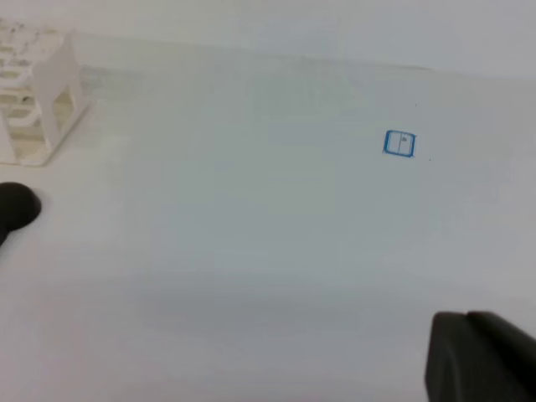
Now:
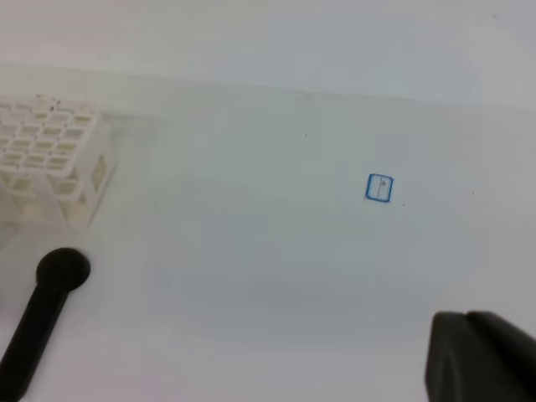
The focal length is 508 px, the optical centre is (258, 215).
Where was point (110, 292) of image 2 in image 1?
[63, 234]
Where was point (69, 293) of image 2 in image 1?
[10, 233]
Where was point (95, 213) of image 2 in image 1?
[55, 153]
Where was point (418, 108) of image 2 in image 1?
[436, 75]
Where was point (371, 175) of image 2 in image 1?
[389, 131]
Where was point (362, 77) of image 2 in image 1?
[373, 41]
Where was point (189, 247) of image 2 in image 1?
[170, 192]
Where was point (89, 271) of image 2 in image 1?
[38, 211]
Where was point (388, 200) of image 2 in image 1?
[411, 155]
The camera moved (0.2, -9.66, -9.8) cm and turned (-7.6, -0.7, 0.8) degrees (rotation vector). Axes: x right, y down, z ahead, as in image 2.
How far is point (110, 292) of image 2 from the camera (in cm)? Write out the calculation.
In image 1: (63, 234)
Lens distortion: small
Without the rotation = (63, 234) rotated by (7.6, 0.7, -0.8) degrees = (69, 169)
Disparity in y = 169 - 292 = -123 px
Pixels from centre = 169 - 215 = -46 px
Depth = (focal length * move down - pixels from centre * move ahead) / disparity = (508 * (-9.66) - (-46) * (-9.8)) / (-123) = (-4907.28 - 450.8) / (-123) = -5358.08 / (-123) = 43.6 cm
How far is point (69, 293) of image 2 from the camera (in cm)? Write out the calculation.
In image 1: (10, 233)
Lens distortion: small
Without the rotation = (10, 233) rotated by (7.6, 0.7, -0.8) degrees = (17, 169)
Disparity in y = 169 - 293 = -124 px
Pixels from centre = 169 - 215 = -46 px
Depth = (focal length * move down - pixels from centre * move ahead) / disparity = (508 * (-9.66) - (-46) * (-9.8)) / (-124) = (-4907.28 - 450.8) / (-124) = -5358.08 / (-124) = 43.2 cm
